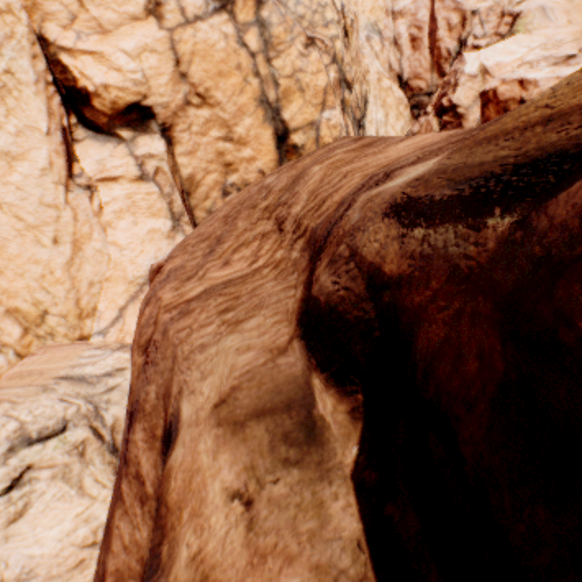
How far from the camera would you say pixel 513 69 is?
1162 inches

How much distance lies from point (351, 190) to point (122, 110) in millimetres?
22004

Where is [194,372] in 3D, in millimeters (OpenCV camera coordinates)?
(-897, 733, 5436)

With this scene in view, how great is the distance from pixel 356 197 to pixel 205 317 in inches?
85.6

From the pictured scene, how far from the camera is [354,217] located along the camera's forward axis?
4536mm

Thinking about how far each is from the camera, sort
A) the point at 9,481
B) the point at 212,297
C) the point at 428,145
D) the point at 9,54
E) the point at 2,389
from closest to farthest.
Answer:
the point at 428,145
the point at 212,297
the point at 9,481
the point at 2,389
the point at 9,54

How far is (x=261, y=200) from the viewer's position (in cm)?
739

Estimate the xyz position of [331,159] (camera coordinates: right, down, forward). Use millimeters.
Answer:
(553, -1767, 6784)

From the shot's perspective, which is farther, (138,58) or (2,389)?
(138,58)

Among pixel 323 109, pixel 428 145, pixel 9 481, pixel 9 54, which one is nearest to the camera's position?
pixel 428 145

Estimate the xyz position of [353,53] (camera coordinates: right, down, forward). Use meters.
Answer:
(4.35, -16.78, 34.47)

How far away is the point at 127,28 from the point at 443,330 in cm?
2655

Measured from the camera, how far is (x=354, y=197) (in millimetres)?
5043

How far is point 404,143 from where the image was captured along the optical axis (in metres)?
6.32

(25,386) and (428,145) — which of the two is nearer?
(428,145)

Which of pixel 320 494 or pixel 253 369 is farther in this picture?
pixel 253 369

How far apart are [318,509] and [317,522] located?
96 mm

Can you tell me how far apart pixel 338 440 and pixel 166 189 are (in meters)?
22.3

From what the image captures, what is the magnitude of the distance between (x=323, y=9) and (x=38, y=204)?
20.2 meters

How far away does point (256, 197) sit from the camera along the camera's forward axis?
7.60 m

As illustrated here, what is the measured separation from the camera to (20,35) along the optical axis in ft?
71.4

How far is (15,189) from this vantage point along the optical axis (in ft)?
68.9

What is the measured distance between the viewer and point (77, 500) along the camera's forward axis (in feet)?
52.7
